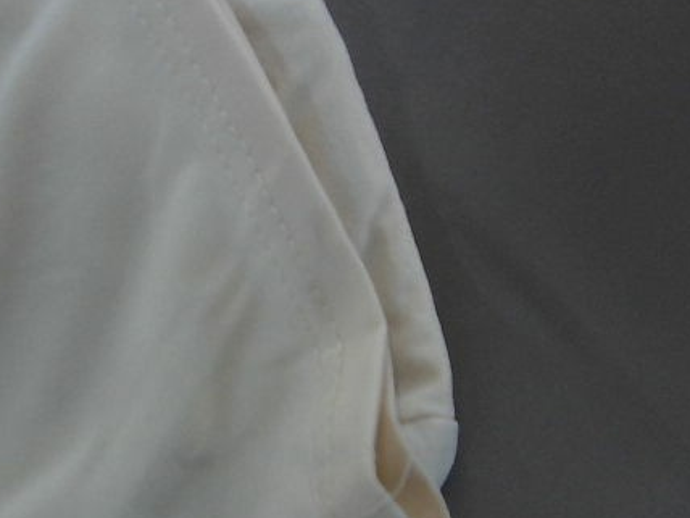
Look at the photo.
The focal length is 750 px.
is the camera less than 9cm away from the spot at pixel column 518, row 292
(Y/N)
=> N.
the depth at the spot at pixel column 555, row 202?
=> 17.6cm.
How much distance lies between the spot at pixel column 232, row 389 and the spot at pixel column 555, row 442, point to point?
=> 7.5cm.
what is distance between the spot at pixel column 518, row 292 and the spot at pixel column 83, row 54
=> 11.3cm.
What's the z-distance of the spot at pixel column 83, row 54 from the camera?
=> 16.3cm.
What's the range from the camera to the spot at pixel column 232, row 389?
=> 16.4cm.
